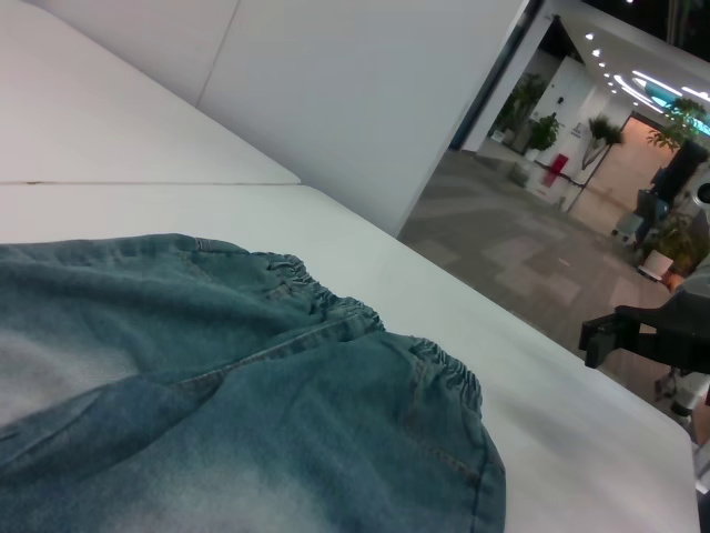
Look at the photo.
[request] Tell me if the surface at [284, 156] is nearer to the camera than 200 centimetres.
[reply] yep
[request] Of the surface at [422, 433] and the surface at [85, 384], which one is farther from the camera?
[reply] the surface at [422, 433]
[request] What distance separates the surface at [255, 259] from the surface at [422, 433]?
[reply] approximately 20.6 centimetres
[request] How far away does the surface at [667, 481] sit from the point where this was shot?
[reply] approximately 61.6 centimetres
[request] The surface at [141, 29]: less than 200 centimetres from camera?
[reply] yep
